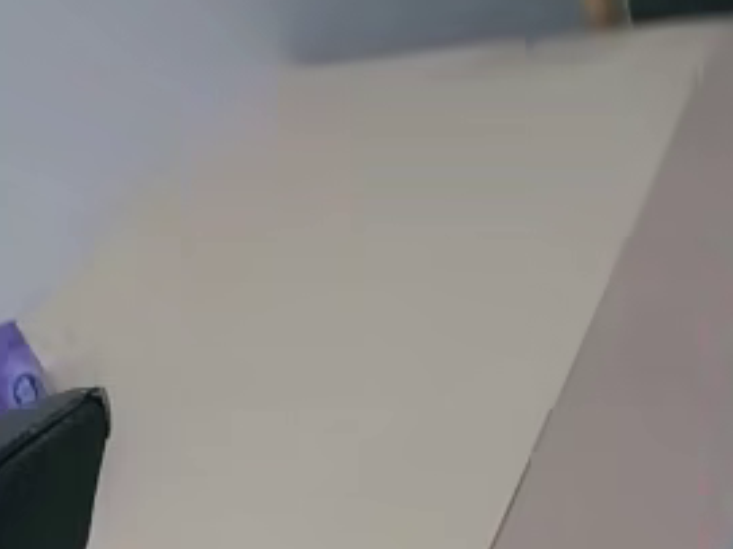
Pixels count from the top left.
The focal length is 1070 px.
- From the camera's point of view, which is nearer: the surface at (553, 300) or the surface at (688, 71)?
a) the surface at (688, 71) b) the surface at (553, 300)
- b) the surface at (553, 300)
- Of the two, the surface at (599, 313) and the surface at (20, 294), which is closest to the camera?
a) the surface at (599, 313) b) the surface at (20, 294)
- a) the surface at (599, 313)
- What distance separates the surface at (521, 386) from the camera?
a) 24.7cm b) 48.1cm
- b) 48.1cm
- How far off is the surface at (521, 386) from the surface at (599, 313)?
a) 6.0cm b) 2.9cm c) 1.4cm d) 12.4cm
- a) 6.0cm
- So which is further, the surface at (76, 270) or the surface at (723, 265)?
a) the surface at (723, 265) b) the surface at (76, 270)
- b) the surface at (76, 270)
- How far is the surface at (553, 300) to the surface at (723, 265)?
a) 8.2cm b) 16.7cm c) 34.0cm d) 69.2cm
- a) 8.2cm
